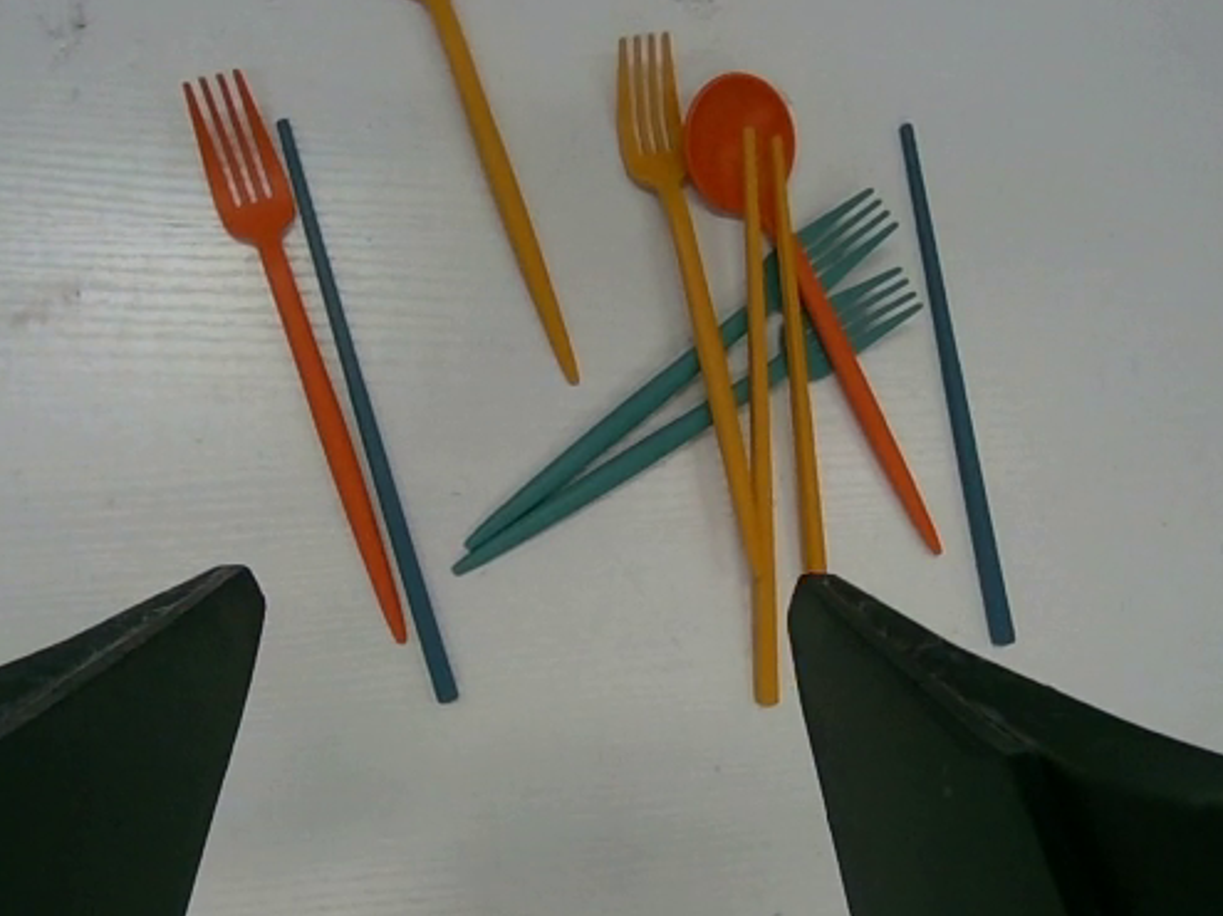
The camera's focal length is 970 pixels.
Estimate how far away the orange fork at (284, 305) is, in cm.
29.1
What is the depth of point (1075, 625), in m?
0.35
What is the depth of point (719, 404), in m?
0.31
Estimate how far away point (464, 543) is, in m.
0.30
